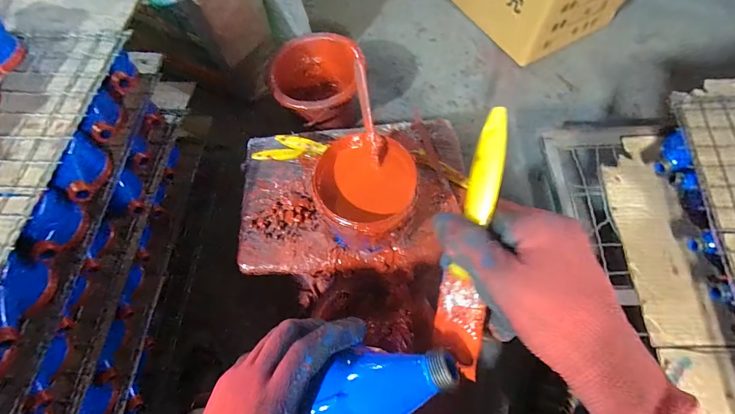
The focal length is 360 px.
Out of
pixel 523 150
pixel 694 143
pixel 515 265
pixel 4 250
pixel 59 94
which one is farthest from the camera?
pixel 523 150

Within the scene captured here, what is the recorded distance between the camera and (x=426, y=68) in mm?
1008

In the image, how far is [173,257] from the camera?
789mm

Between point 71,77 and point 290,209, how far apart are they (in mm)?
368

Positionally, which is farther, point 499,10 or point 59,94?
point 499,10

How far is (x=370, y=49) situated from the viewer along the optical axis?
106.1 cm

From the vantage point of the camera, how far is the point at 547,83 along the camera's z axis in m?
0.96

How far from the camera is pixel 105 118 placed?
21.43 inches

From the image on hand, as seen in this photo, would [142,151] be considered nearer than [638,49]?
Yes

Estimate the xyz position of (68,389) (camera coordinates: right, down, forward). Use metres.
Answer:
(-0.416, 0.254, 0.499)

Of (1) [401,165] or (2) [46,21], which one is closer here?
(1) [401,165]

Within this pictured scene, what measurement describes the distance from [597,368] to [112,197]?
0.65 meters

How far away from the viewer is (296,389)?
210 mm

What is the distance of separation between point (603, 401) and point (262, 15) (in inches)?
37.73

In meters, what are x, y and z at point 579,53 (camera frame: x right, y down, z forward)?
(0.576, -0.417, 0.991)

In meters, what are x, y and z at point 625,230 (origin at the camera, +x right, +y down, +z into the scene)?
(0.460, 0.041, 0.651)

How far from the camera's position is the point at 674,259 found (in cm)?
62.7

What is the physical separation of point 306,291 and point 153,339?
33.4 centimetres

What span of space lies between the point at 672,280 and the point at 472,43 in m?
0.74

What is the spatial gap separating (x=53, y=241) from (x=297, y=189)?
13.53 inches

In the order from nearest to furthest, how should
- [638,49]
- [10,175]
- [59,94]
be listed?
[10,175] < [59,94] < [638,49]

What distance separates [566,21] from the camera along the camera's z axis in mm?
887

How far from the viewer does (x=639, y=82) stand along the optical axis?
0.93 metres
